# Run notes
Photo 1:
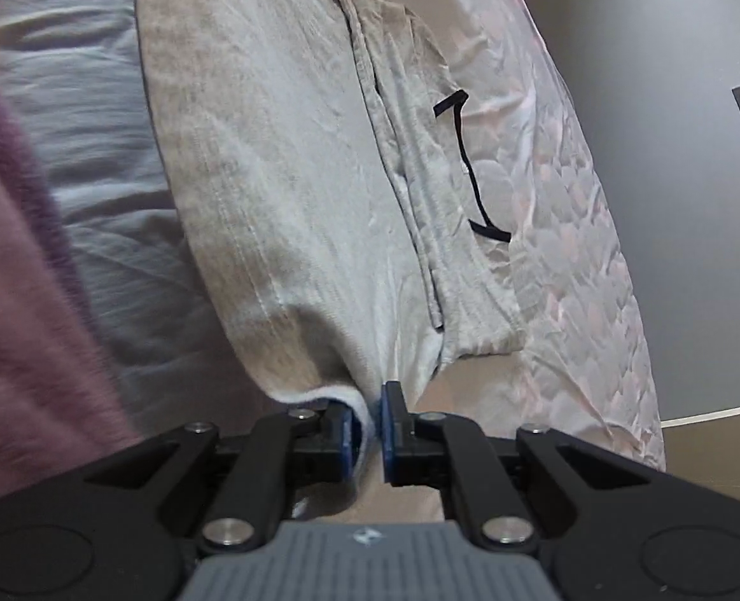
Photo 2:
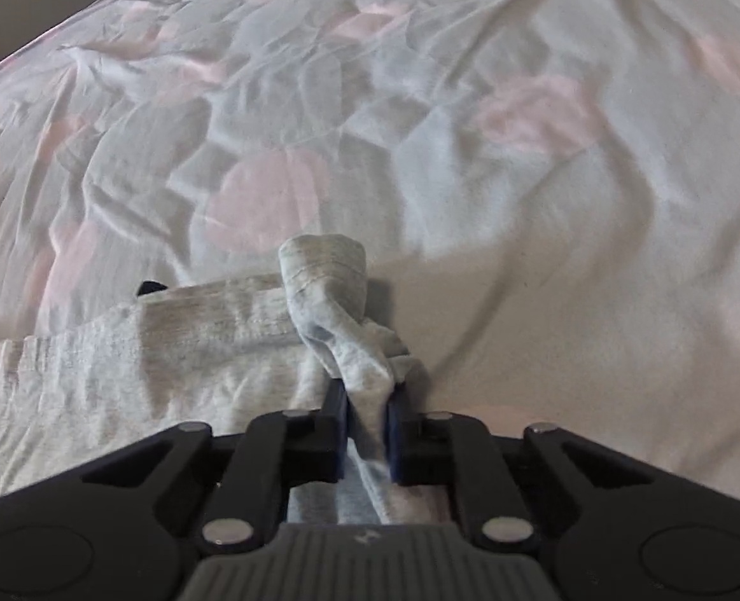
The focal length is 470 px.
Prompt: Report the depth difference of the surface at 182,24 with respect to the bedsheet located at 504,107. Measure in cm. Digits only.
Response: 20.2

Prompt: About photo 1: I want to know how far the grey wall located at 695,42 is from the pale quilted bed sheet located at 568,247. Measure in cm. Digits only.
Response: 136.5

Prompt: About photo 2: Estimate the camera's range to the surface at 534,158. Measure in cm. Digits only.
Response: 20.4

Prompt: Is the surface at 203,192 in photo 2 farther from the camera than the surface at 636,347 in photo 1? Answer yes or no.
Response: no

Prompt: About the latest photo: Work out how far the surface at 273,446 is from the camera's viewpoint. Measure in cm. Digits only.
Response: 8.2

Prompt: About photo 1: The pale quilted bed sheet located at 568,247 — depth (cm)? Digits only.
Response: 78.1

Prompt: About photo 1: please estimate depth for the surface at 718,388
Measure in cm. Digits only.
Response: 151.2

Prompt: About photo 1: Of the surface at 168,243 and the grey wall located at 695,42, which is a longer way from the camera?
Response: grey wall located at 695,42

